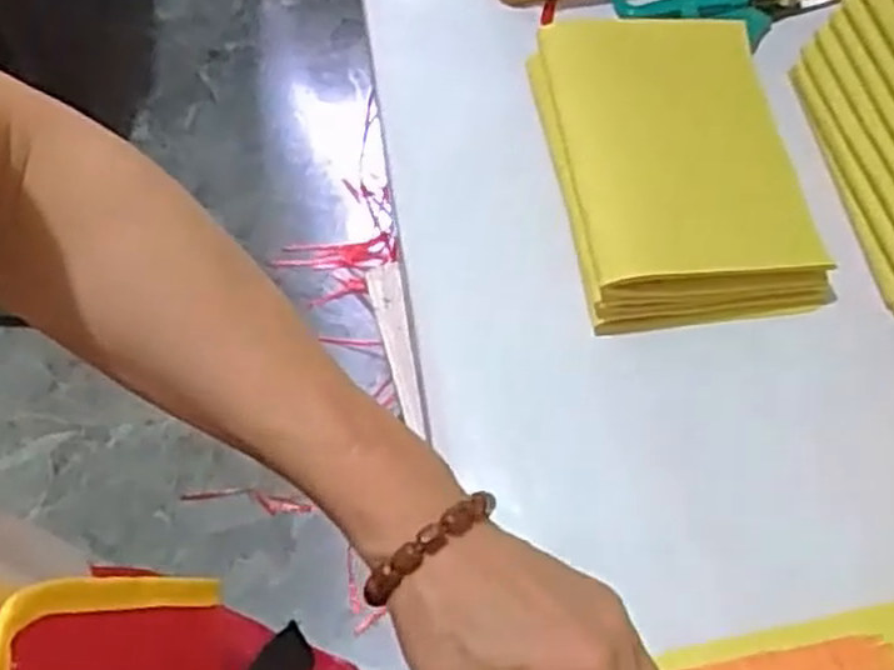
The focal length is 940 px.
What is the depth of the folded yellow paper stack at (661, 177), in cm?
47.4
